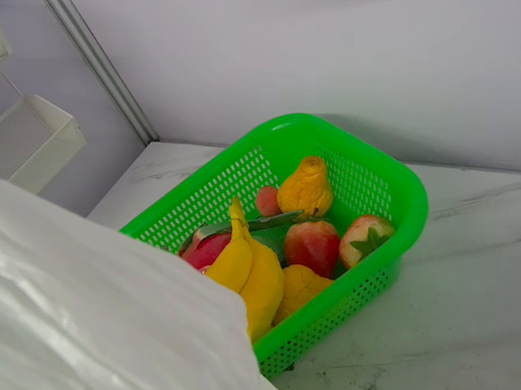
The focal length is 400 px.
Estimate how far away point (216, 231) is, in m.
0.435
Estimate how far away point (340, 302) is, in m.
0.353
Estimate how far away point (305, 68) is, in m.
0.514
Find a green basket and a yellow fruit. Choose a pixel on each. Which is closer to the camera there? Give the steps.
Green basket: pixel (376, 186), depth ≈ 39.6 cm
Yellow fruit: pixel (306, 189), depth ≈ 45.6 cm
Compare the depths: 39.6 < 45.6
Closer to the camera: green basket
